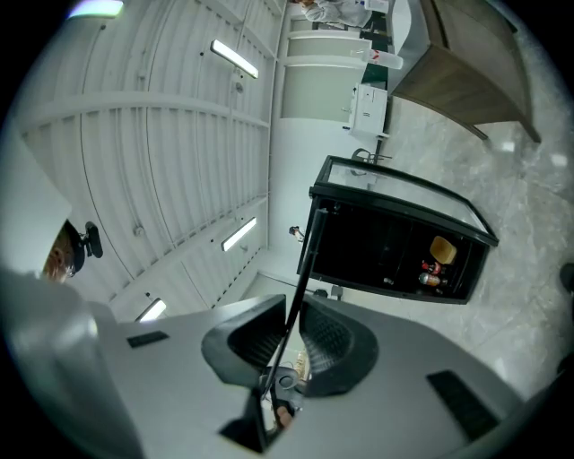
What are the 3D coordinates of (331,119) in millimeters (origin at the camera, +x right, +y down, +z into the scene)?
(881, -2453, 2476)

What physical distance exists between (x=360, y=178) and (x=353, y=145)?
2.82 meters

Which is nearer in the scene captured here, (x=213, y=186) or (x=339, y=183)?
(x=339, y=183)

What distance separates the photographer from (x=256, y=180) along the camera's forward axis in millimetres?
3294

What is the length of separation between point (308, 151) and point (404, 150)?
6.628 feet

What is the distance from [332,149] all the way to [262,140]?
1698mm

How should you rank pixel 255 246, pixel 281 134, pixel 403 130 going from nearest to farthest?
pixel 403 130 → pixel 281 134 → pixel 255 246

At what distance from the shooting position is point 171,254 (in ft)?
4.83

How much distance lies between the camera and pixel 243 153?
2519 mm

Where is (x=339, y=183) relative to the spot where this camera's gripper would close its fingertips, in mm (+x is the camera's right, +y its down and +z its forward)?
(205, -246, 426)

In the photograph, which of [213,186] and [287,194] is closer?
[213,186]

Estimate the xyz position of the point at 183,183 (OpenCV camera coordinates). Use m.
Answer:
(-1.458, -0.623, 1.490)

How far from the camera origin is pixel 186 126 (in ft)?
4.08

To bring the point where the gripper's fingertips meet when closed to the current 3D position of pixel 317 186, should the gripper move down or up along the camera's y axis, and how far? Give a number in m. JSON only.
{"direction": "up", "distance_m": 0.202}

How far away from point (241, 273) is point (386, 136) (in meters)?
4.74

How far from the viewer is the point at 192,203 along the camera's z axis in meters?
1.72

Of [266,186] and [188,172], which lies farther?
[266,186]

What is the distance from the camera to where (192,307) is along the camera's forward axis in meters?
1.99

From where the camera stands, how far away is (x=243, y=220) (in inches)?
124.55

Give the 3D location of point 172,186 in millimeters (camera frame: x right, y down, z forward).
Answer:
(-1505, -551, 1347)

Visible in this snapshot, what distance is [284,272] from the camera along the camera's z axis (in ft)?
12.64

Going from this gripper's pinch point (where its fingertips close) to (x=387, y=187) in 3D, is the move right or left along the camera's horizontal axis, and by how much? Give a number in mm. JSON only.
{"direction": "right", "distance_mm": 437}

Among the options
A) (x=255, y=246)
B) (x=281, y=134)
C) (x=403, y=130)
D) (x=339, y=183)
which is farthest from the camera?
(x=255, y=246)

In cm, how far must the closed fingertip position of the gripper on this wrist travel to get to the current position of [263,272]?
409.0

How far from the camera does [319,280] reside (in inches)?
21.73

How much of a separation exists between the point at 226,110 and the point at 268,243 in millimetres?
3734

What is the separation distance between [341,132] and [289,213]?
2423 mm
